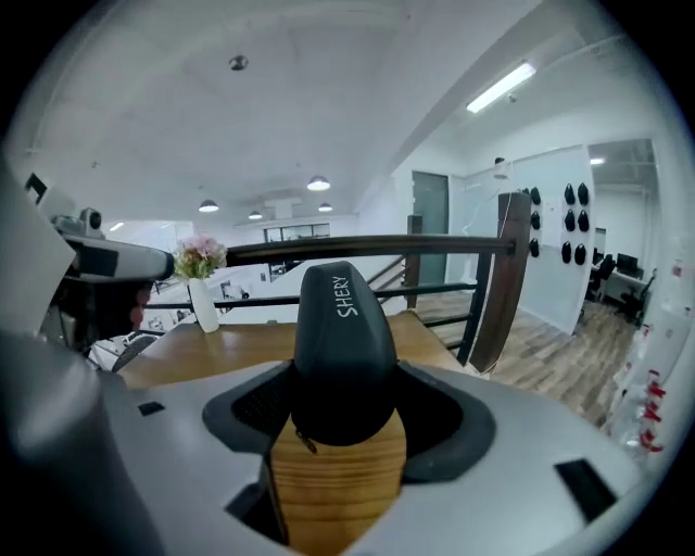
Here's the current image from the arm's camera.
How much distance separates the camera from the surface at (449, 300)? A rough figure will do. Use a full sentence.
The depth of the surface at (449, 300) is 2.5 m.
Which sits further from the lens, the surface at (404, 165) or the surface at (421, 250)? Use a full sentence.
Ranking the surface at (421, 250) and the surface at (404, 165) by depth, the farther comes out as the surface at (404, 165).
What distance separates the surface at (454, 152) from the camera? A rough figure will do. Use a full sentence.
Along the camera's viewing axis, the surface at (454, 152) is 2.5 m out.
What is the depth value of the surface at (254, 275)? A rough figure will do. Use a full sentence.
The surface at (254, 275) appears at a camera distance of 7.1 m.
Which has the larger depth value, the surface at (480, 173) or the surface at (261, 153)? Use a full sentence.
From the camera's viewpoint, the farther of the surface at (480, 173) and the surface at (261, 153) is the surface at (261, 153).
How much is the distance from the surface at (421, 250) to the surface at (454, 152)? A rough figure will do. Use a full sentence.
The real-world distance between the surface at (421, 250) and the surface at (454, 152) is approximately 3.7 m.
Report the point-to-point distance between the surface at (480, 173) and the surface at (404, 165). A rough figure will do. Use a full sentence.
Between the surface at (480, 173) and the surface at (404, 165), the distance is 1.5 m.
